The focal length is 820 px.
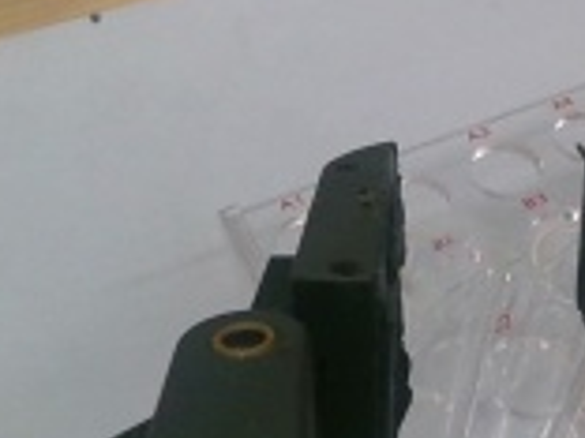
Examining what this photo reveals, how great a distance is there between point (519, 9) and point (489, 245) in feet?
0.636

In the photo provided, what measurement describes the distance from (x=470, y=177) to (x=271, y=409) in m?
0.126

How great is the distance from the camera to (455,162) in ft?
0.612

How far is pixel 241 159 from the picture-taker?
0.293 metres

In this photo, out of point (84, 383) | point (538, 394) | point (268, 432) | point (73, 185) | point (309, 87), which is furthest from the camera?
point (309, 87)

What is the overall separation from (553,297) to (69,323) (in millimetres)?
153

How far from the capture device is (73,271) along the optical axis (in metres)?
0.268

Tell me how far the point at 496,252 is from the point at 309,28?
7.55 inches

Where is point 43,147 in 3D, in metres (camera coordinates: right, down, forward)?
(-0.088, -0.026, 0.306)

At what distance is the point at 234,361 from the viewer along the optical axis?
7.3 cm

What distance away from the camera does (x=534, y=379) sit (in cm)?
15.6

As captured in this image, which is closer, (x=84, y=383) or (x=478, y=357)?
(x=478, y=357)

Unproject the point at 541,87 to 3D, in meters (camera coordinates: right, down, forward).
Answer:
(0.096, -0.050, 0.301)

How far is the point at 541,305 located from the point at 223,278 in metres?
0.123

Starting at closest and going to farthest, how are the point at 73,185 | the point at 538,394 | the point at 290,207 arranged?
1. the point at 538,394
2. the point at 290,207
3. the point at 73,185

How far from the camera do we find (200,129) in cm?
30.4

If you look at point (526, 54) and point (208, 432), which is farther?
point (526, 54)

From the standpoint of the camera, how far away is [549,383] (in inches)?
6.14

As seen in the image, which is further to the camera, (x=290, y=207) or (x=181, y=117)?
(x=181, y=117)

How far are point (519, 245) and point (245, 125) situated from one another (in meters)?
0.154

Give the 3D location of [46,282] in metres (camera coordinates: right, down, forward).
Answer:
(-0.075, 0.020, 0.267)

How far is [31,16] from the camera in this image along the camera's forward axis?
39.2 cm

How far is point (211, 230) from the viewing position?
273 mm
